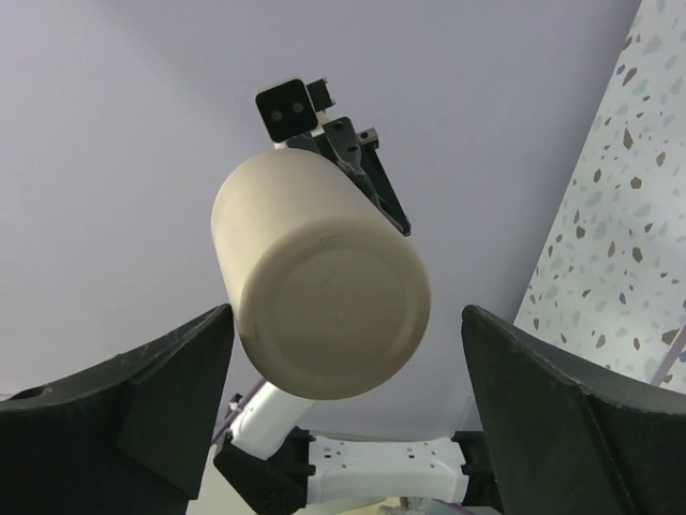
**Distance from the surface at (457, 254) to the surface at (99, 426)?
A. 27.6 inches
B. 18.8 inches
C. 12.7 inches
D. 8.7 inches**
A

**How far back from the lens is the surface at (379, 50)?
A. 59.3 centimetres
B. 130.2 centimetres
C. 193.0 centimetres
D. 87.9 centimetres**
A

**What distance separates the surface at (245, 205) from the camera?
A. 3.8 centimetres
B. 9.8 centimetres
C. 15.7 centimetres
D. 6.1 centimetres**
C

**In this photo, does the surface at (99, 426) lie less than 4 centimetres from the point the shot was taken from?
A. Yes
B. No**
B

